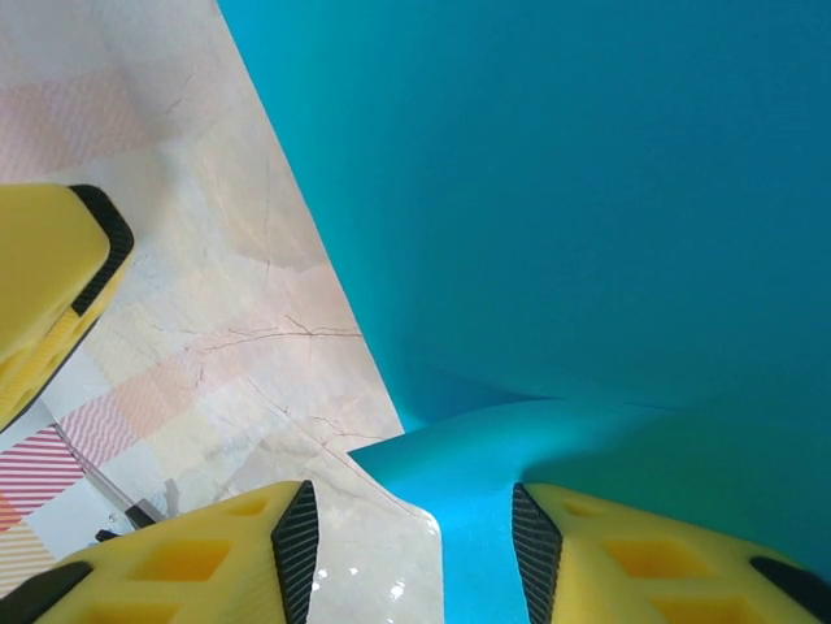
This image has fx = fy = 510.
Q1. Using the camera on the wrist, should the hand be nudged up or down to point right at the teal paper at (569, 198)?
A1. Up

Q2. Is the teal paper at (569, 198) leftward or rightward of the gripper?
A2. Right

